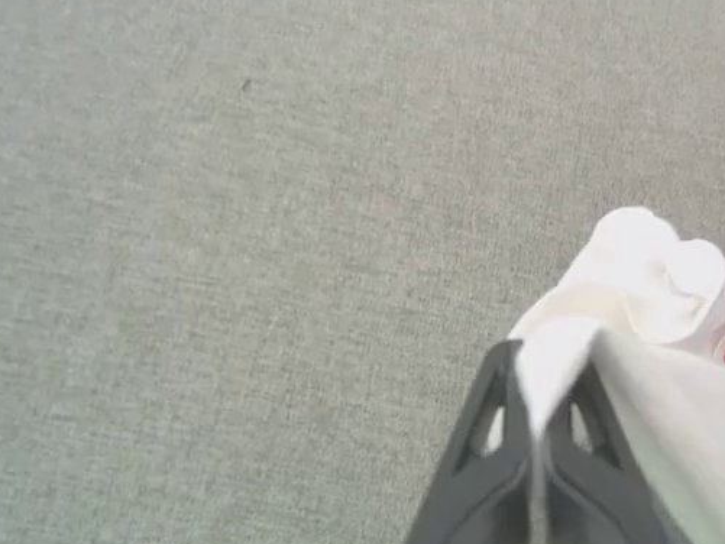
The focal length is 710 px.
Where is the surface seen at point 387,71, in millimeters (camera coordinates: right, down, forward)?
(9, -71, 261)

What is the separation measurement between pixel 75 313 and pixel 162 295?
0.068ft

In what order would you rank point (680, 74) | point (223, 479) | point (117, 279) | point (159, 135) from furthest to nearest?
point (680, 74) > point (159, 135) > point (117, 279) > point (223, 479)

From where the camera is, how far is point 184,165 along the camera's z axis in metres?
0.233

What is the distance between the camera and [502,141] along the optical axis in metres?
0.247

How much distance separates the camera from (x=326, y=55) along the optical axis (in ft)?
0.862

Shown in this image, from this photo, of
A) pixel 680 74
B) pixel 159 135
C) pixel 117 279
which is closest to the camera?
pixel 117 279

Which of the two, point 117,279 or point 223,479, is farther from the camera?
point 117,279

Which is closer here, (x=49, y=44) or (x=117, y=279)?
(x=117, y=279)

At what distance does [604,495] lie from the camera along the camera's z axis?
7.1 cm

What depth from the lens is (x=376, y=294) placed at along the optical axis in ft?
0.703

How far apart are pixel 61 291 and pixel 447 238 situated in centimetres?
10.3

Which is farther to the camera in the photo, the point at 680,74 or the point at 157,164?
the point at 680,74

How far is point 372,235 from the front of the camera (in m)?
0.224

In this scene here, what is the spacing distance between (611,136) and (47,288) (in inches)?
7.17

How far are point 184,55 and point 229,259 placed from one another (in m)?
0.082

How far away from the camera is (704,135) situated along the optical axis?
259mm

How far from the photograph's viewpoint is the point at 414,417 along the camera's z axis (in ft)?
0.653

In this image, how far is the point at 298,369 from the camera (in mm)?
204

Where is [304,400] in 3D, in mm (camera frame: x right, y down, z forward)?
(-14, 34, 200)

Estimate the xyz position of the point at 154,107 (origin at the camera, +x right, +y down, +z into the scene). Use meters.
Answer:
(-0.062, -0.051, 0.245)

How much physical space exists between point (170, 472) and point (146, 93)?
120mm

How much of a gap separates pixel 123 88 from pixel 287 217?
0.070 m
